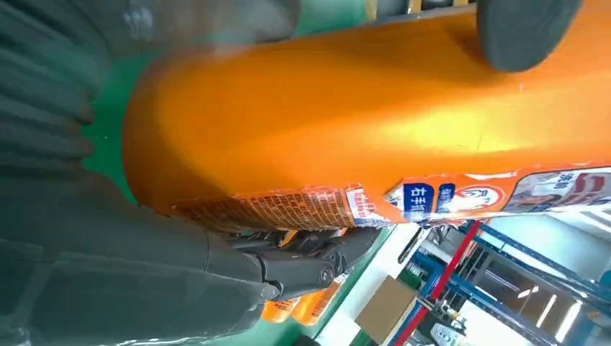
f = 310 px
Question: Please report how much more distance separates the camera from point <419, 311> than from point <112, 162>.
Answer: Point <419, 311> sits 1940 mm further back.

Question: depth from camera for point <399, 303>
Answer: 1098 mm or so.

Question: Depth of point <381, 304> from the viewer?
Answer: Maybe 1119 mm.

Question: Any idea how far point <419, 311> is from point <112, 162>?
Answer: ~2352 mm

